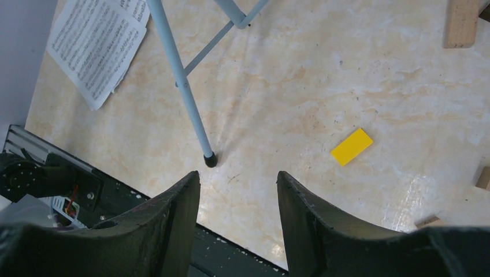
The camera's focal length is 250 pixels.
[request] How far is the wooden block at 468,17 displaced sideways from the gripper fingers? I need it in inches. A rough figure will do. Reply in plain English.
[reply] Relative to the jaws, the side-to-side position of the wooden block at 468,17 is 10 inches to the right.
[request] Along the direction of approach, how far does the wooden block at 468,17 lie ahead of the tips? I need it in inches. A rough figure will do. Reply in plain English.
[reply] In the pointing direction, the distance still to close between the jaws and the wooden block at 468,17 is 8 inches.
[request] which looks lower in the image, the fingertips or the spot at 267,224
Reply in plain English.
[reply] The spot at 267,224 is lower in the image.
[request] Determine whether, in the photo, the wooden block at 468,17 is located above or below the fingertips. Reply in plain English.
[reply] In the photo, the wooden block at 468,17 is above the fingertips.
